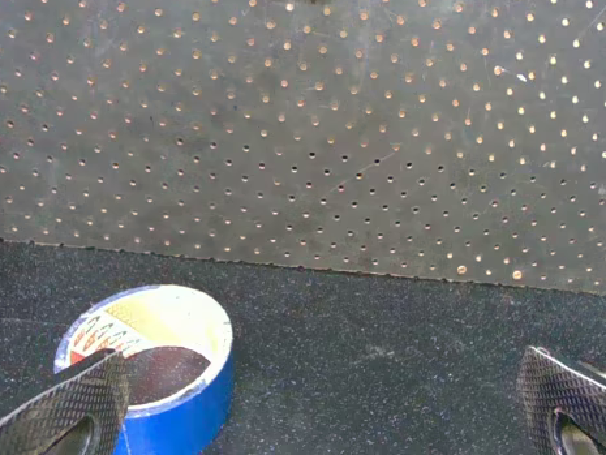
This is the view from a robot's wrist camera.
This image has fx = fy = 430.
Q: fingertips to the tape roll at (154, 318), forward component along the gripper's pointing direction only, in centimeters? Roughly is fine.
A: about 14 centimeters
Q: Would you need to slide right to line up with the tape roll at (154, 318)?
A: no
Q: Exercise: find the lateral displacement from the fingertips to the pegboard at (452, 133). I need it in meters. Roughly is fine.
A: right 0.09 meters
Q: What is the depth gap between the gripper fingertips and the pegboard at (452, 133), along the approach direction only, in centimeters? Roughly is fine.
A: about 25 centimeters
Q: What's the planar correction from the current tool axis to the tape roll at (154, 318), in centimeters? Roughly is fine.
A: left 11 centimeters, then down 11 centimeters
